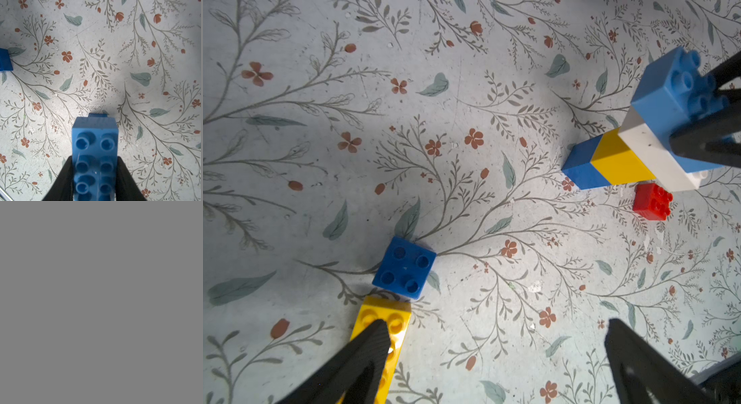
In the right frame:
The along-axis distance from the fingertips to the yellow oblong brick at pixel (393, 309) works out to 4.2 cm.
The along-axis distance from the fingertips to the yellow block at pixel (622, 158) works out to 10.1 cm.
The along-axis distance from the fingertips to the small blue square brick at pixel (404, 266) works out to 5.5 cm.
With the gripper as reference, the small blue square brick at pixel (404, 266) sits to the left.
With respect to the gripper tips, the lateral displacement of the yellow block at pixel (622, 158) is 9.5 cm to the right.
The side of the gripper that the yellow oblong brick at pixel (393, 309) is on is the left.
